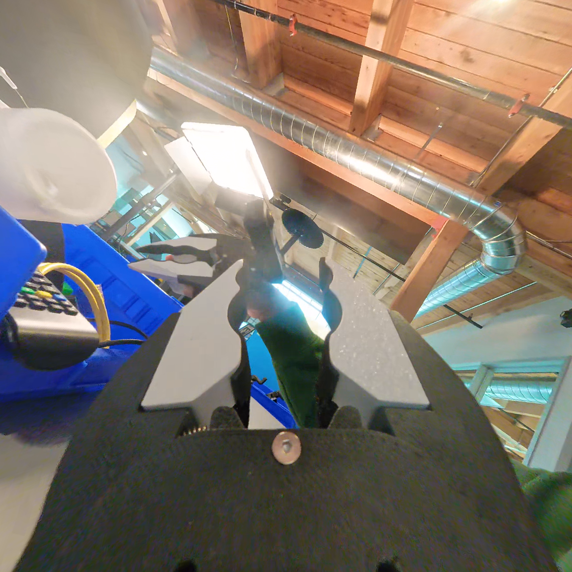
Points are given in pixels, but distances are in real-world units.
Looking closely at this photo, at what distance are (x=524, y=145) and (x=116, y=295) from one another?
7.849ft

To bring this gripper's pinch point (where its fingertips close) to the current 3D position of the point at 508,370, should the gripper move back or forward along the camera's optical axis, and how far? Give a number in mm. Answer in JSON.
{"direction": "forward", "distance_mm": 2360}

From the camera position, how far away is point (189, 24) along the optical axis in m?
2.80

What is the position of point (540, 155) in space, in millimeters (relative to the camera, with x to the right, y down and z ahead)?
(1982, -1018, 1871)

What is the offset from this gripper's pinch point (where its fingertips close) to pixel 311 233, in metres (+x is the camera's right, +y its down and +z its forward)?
(0.195, -0.394, 1.708)

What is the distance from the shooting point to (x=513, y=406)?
397.7 centimetres

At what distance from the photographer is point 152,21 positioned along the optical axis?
3.13 metres

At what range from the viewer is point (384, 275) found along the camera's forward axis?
4570 mm

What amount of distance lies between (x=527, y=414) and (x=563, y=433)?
10.000 feet

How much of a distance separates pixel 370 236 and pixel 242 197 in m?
1.91

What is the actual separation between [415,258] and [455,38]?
2114mm

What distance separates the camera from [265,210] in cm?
25.9

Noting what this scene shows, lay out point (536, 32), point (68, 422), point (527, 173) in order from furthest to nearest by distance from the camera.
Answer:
point (527, 173)
point (536, 32)
point (68, 422)

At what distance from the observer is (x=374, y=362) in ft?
0.24

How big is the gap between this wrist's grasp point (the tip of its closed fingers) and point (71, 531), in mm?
131

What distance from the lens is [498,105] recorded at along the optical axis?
1.79m

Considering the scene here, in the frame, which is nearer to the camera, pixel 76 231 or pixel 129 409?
pixel 129 409

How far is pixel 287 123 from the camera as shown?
2.17m

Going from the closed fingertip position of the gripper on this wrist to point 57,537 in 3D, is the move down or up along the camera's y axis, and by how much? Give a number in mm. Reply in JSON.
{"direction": "down", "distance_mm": 60}

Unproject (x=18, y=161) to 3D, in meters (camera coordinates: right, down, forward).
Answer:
(-0.159, -0.074, 0.143)

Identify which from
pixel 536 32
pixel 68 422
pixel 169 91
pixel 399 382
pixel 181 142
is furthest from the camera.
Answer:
pixel 169 91

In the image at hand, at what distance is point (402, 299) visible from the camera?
1890 mm

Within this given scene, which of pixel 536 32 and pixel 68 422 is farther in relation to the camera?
pixel 536 32

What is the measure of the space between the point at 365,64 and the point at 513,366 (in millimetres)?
3068

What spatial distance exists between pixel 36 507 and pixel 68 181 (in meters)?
0.19

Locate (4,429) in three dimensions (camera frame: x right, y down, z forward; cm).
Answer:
(-16.7, 8.6, 14.3)

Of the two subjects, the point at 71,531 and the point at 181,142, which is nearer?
the point at 71,531
